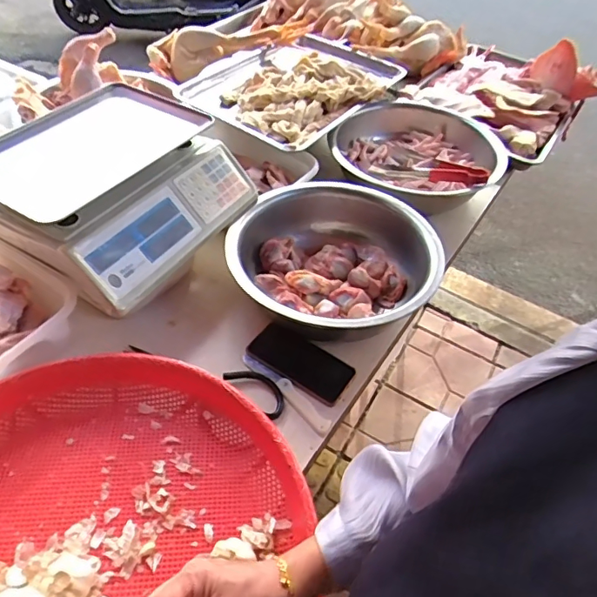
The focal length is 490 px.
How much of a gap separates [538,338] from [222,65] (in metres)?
1.443

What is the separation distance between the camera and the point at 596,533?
210 mm

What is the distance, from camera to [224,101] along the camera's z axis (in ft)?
3.460

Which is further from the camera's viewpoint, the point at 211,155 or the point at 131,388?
the point at 211,155

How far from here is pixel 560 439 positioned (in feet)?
0.790

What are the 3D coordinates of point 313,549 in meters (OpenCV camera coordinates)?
(0.013, 0.209, 0.406)

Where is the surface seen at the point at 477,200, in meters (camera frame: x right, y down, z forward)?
(0.380, -0.208, 1.038)

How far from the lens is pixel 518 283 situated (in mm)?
2117

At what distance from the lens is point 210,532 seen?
22.44 inches

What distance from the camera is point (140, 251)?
691mm

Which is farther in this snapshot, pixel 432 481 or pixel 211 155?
pixel 211 155

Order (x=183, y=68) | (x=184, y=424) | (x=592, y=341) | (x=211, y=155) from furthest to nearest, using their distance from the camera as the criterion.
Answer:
(x=183, y=68), (x=211, y=155), (x=184, y=424), (x=592, y=341)

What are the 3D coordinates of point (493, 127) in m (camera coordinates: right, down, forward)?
(0.457, -0.400, 1.140)

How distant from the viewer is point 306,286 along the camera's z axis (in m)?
0.785

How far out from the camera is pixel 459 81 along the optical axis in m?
1.344

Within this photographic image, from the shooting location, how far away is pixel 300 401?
701mm

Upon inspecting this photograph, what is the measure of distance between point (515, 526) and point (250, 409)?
41.1 centimetres

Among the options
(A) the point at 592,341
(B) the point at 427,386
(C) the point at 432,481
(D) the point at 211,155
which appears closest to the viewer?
(A) the point at 592,341

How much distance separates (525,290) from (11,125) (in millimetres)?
1939

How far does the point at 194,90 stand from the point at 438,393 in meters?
1.168

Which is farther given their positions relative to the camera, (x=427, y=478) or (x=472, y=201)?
(x=472, y=201)

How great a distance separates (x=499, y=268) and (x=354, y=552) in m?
1.975

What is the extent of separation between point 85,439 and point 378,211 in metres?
0.591
